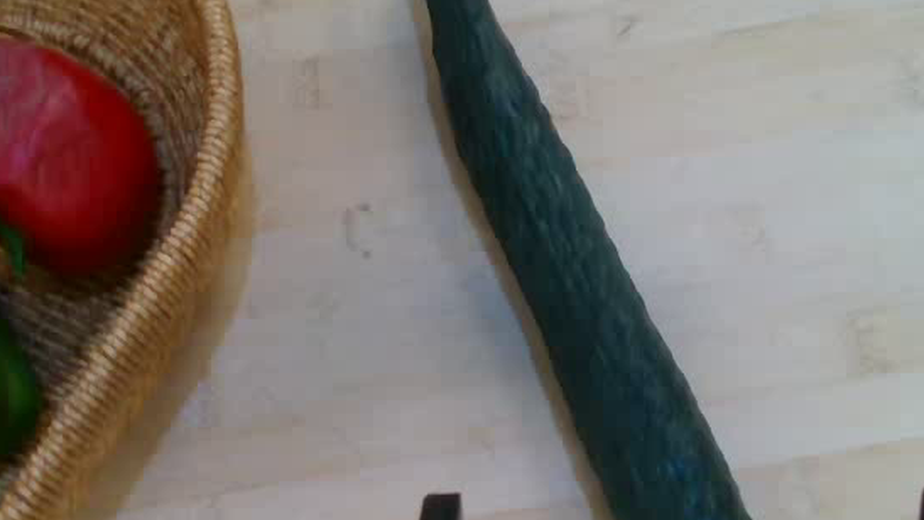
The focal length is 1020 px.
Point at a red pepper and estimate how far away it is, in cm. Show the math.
Location: (53, 151)
Edges: (57, 53), (57, 270)
Apparent size = 270 - 53 = 217 px
True size ≈ 7.3 cm
Depth = focal length * true size / apparent size = 1020 * 7.3 / 217 = 34.3 cm
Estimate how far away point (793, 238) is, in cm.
37.5
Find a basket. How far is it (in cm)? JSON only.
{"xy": [135, 9], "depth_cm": 40.0}
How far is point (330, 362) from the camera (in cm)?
37.2
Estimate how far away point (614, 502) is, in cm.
33.5
